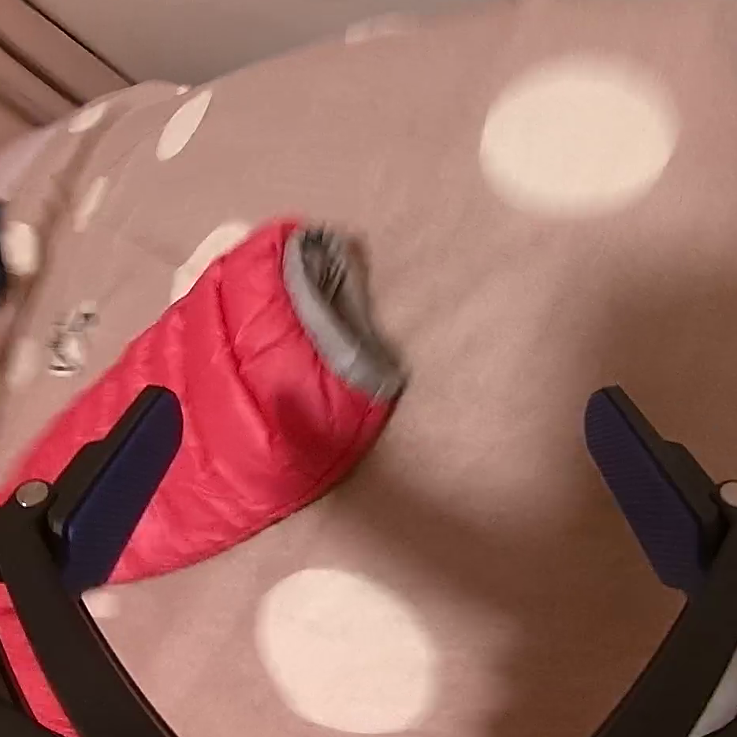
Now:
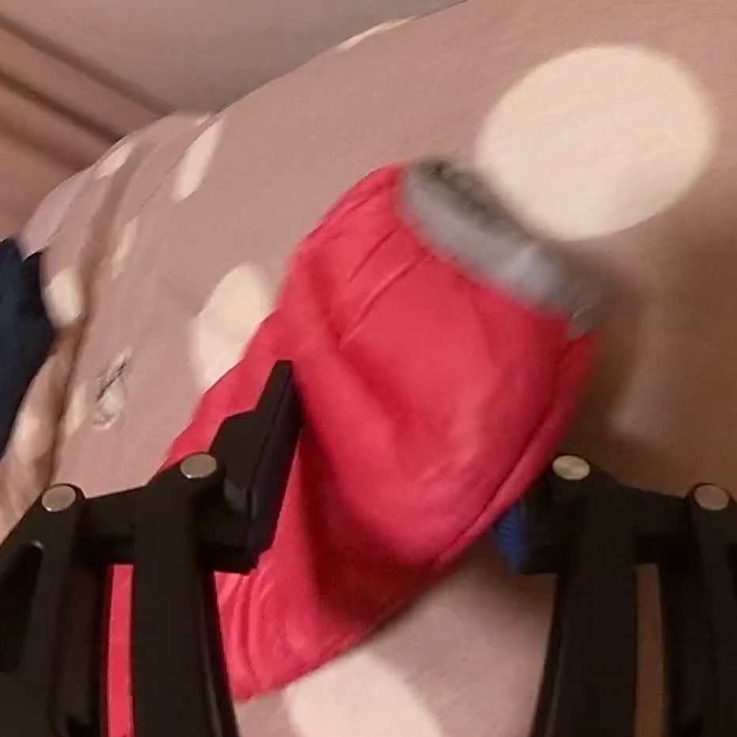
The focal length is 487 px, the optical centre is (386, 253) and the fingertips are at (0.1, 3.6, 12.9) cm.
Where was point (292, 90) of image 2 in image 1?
[285, 71]
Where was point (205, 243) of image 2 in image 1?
[188, 202]
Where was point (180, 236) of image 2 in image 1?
[157, 196]
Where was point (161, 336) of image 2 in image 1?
[135, 287]
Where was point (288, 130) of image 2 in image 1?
[280, 106]
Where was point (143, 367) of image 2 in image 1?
[111, 317]
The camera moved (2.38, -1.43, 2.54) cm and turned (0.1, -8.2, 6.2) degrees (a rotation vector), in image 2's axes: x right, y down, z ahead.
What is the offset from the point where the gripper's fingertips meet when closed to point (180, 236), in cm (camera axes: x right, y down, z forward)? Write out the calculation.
Match in image 1: (157, 196)
Lens distortion: too large to triangulate
Estimated depth ≈ 32.8 cm
Right of the camera ≈ -14.8 cm
Down from the camera ≈ -1.2 cm
From the fingertips = (right, down, depth) - fingertips = (-14.8, -1.2, 32.8) - (0.1, 3.6, 12.9) = (-14.9, -4.8, 19.9) cm
Between the fingers? no
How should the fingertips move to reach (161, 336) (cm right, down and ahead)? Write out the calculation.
Match in image 1: (135, 287)
Lens distortion: too large to triangulate
Estimated depth ≈ 29.0 cm
Right of the camera ≈ -14.6 cm
Down from the camera ≈ 5.4 cm
From the fingertips = (right, down, depth) - fingertips = (-14.6, 5.4, 29.0) - (0.1, 3.6, 12.9) = (-14.7, 1.8, 16.1) cm
Between the fingers? no
